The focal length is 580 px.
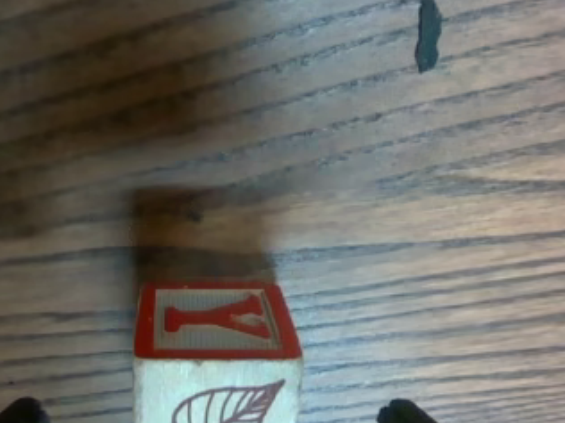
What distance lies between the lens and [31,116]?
0.108 metres

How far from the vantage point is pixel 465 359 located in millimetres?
142

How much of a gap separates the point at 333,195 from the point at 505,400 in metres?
0.071

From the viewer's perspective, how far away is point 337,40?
0.113 metres

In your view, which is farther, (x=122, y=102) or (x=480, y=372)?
(x=480, y=372)

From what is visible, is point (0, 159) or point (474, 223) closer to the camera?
point (0, 159)

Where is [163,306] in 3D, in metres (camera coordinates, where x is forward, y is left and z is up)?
(0.112, 0.023, -0.019)

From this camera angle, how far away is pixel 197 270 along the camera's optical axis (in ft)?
0.406

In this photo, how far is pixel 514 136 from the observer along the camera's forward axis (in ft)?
0.410

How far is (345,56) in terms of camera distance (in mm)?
114

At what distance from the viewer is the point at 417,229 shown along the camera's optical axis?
0.422 feet

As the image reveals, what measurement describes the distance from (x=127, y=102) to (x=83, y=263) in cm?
3.6

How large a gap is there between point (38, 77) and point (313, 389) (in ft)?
0.303

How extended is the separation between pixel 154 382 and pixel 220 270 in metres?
0.034

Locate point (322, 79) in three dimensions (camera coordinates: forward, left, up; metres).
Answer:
(0.115, -0.007, 0.025)

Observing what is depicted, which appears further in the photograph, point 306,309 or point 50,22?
point 306,309

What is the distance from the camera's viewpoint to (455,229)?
13.0 centimetres

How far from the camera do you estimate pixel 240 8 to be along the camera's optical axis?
10.8cm

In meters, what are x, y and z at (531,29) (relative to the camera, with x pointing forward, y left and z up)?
(0.118, -0.047, 0.035)

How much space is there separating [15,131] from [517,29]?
0.323 feet

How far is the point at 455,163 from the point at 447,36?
0.083ft
